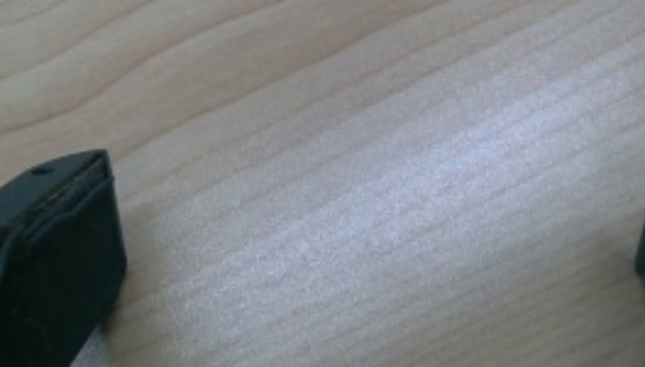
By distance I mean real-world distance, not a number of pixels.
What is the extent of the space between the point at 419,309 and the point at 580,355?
3.0 centimetres

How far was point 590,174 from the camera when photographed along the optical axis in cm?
10.5

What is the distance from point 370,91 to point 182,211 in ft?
0.150

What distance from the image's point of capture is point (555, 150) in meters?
0.107

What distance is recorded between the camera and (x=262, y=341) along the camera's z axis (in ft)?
0.311

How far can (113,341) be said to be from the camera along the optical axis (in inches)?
3.75

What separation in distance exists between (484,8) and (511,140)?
0.110 feet

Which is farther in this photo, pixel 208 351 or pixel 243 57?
pixel 243 57

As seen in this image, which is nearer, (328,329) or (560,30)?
(328,329)

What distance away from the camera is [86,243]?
0.078 m

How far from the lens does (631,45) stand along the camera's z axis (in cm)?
11.6

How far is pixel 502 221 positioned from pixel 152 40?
8.4 centimetres

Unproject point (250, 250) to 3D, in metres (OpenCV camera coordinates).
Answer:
(-0.013, 0.013, 0.101)

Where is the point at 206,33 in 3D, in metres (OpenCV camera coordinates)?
(-0.026, -0.033, 0.119)

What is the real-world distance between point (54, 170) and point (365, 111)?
0.059 metres

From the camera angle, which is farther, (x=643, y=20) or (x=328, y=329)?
(x=643, y=20)

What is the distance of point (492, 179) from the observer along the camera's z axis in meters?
0.105

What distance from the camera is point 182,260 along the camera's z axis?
10.0 centimetres

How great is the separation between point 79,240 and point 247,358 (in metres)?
0.036

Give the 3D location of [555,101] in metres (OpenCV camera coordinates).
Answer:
(0.050, -0.018, 0.111)

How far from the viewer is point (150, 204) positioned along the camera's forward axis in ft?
0.343
